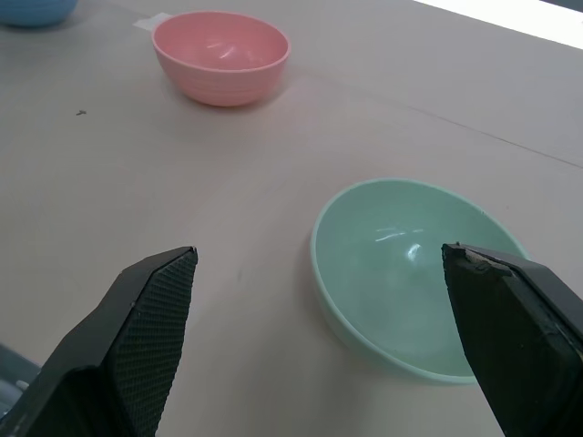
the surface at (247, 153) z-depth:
325 mm.
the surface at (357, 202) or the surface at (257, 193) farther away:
The surface at (257, 193).
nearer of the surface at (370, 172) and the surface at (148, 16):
The surface at (370, 172).
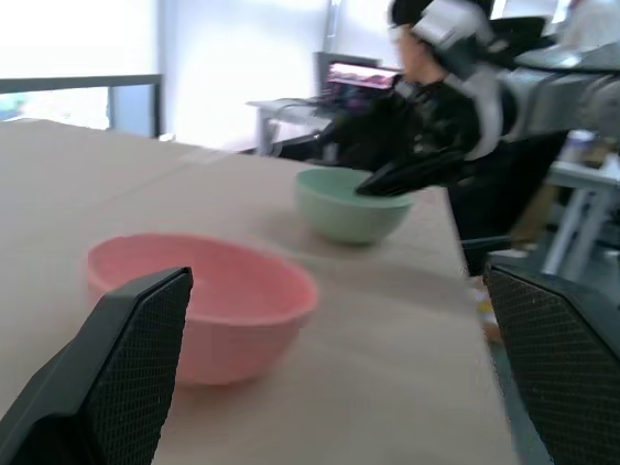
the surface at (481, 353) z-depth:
327 mm.
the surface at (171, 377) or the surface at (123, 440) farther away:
The surface at (171, 377).
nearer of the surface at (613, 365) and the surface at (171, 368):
The surface at (613, 365).
